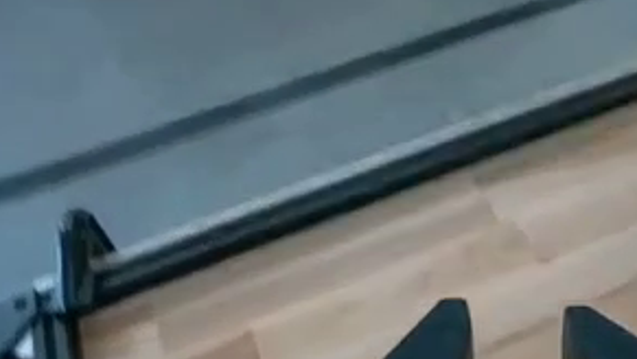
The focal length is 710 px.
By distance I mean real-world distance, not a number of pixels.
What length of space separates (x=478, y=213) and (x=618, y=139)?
0.407 ft

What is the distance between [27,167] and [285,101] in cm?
64.7

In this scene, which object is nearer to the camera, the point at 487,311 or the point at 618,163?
the point at 487,311

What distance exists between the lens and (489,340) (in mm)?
416

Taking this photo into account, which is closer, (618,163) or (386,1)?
(618,163)

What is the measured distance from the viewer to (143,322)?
1.578ft

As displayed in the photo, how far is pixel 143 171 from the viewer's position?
1.82 meters

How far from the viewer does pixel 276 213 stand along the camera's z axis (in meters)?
0.50

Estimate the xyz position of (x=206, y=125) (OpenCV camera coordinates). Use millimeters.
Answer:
(-270, -135, 1899)

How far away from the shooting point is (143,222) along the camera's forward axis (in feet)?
5.62

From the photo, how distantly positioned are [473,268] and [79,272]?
0.822 ft

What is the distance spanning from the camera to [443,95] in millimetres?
1810

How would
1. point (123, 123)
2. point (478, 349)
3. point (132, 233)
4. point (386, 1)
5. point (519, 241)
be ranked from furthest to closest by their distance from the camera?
point (386, 1)
point (123, 123)
point (132, 233)
point (519, 241)
point (478, 349)

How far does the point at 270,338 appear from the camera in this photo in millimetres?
452

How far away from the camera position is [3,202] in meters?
1.85

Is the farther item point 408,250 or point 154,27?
point 154,27

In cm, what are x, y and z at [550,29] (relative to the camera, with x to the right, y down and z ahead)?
(64.3, -41.9, 190.4)

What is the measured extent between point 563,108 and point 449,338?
458mm

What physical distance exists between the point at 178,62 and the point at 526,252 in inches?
69.23

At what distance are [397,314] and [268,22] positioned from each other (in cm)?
179.0

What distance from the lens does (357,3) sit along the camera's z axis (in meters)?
2.14

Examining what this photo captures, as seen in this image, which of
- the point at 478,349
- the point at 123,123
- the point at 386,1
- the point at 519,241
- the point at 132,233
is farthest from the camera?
the point at 386,1

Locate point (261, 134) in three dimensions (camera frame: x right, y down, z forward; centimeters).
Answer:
(-13.1, -11.1, 183.7)
